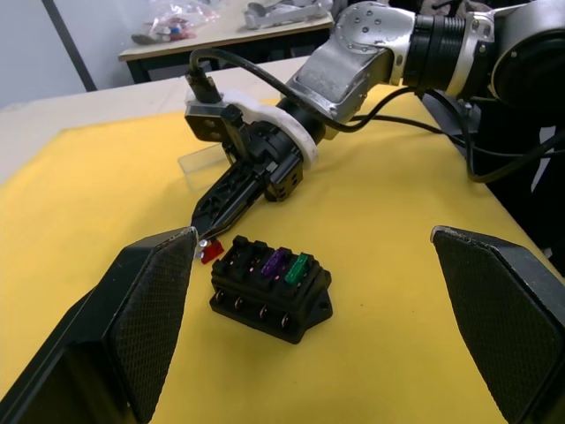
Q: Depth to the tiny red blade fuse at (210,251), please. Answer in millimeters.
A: That's 260 millimeters.
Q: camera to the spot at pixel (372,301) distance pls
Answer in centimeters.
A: Somewhere near 20.9 centimeters.
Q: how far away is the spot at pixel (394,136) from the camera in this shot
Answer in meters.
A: Estimated at 0.353 meters.
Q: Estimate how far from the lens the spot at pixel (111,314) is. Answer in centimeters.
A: It's roughly 6.0 centimeters from the lens.
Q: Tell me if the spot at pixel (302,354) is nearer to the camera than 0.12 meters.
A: no
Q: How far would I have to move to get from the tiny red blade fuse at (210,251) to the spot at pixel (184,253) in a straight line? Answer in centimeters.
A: That's roughly 16.7 centimeters.
